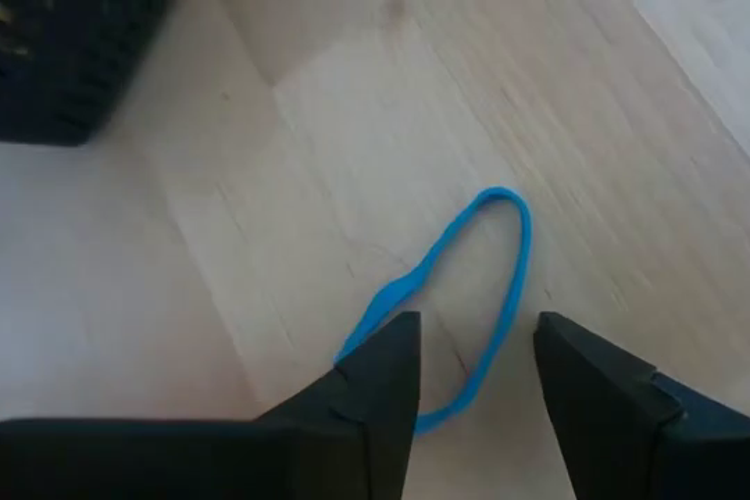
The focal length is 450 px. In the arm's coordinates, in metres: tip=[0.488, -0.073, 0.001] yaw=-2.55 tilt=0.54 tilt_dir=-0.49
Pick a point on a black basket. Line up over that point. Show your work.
Black basket: pixel (67, 43)
Spot straight below the gripper: (479, 332)
Offset right in the image: about -0.107 m
Offset up in the image: about 0.079 m
Image right, in the arm's axes = (cos(yaw), sin(yaw)) = (cos(-2.55), sin(-2.55)) = (-0.830, -0.558)
Image up, in the arm's axes = (-sin(yaw), cos(yaw)) = (0.558, -0.830)
Move = offset right * image right + offset up * image up = -0.107 * (-0.830, -0.558) + 0.079 * (0.558, -0.830) = (0.133, -0.006) m
New position = tip + move = (0.488, -0.073) + (0.133, -0.006) = (0.621, -0.079) m
Distance to move = sqrt(0.133^2 + (-0.006)^2) = 0.133 m
Lined up already (within 0.02 m)? 0.133 >= 0.02, so no
